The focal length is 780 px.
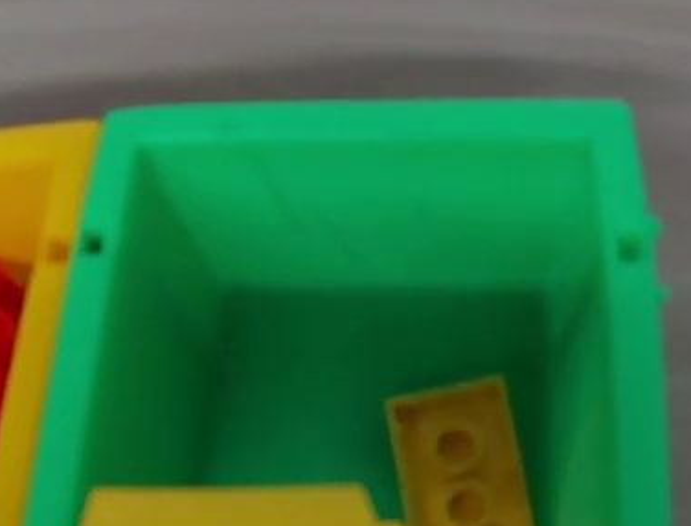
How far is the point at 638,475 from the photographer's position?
0.125 m

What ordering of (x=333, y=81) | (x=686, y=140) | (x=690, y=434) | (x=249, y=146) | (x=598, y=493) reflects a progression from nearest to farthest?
1. (x=598, y=493)
2. (x=249, y=146)
3. (x=690, y=434)
4. (x=686, y=140)
5. (x=333, y=81)

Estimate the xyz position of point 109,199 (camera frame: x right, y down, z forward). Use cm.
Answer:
(-5.1, -1.4, 16.3)

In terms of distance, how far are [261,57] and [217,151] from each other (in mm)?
120

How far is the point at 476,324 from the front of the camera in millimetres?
218

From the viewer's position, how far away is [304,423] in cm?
21.3

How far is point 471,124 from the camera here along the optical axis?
161mm

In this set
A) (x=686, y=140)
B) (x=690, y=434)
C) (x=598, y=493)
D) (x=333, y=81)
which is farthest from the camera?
(x=333, y=81)

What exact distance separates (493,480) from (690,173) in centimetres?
12.3

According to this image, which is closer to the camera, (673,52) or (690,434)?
(690,434)

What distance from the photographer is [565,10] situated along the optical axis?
27.0 cm

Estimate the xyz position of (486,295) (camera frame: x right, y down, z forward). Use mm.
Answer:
(41, 9, 220)

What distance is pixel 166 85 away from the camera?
27.9cm

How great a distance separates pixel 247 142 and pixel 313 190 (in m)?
0.022

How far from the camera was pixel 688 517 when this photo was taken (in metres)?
0.190

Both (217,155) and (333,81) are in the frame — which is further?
(333,81)

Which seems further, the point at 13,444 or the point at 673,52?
the point at 673,52

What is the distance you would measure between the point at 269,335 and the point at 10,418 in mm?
92

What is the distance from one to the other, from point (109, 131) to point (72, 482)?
8.1cm

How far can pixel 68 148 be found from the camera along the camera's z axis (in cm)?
17.3

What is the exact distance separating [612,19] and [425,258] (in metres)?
0.134

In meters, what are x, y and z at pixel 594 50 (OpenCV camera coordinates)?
(0.092, -0.076, 0.260)

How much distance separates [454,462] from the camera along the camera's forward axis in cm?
19.2
